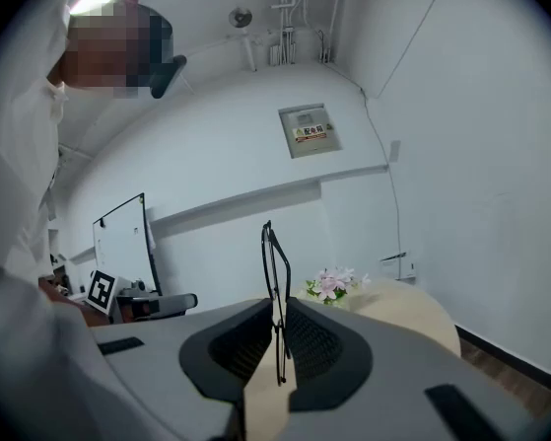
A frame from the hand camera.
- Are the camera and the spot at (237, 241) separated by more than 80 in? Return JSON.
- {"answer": false}
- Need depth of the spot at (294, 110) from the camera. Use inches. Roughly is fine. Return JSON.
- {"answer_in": 51}
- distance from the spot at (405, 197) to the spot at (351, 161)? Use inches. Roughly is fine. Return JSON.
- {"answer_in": 23}
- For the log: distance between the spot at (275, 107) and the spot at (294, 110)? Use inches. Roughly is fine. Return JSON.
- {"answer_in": 7}
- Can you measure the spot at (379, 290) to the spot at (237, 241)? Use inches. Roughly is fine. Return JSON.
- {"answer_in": 46}
